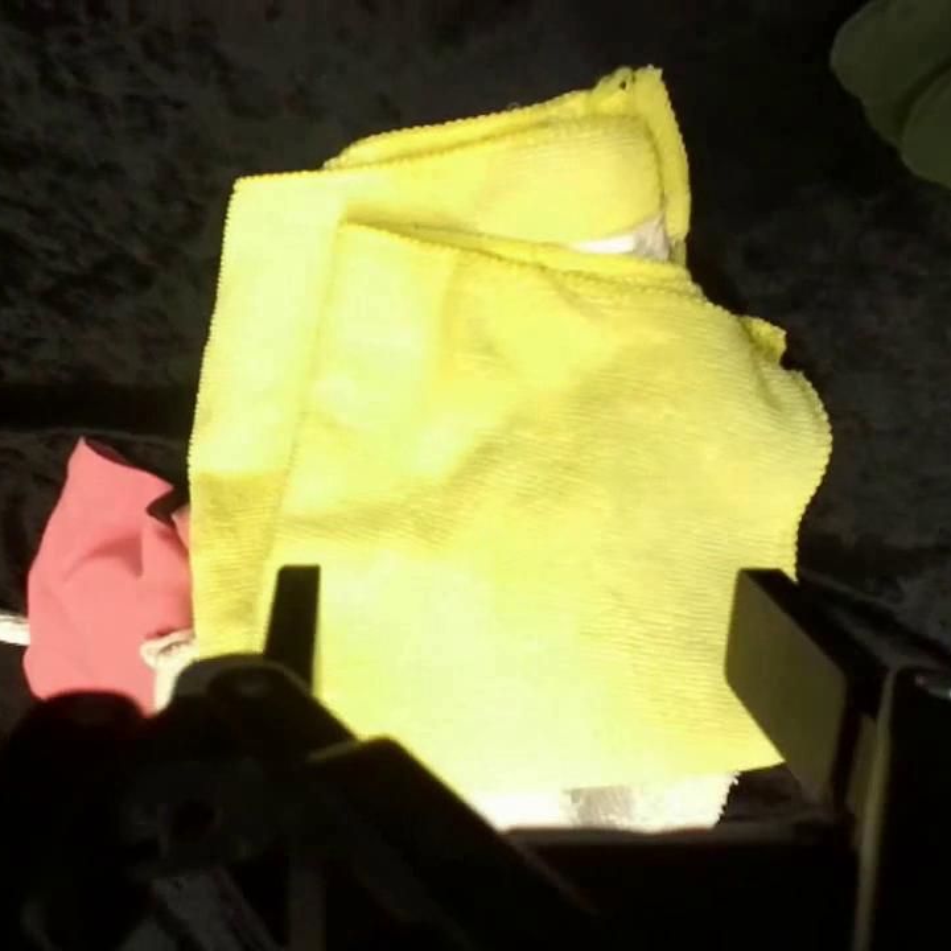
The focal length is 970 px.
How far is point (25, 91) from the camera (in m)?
0.29
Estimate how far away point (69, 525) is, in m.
0.38
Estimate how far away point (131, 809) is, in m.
0.11
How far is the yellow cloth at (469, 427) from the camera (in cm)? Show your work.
Actual size: about 18.9 cm
Edges: (200, 384), (818, 484)
Size in the image = sqrt((818 - 200)^2 + (484 - 384)^2) = 626 px
Distance from the camera = focal length * actual size / size in the image = 970 * 18.9 / 626 = 29.3 cm
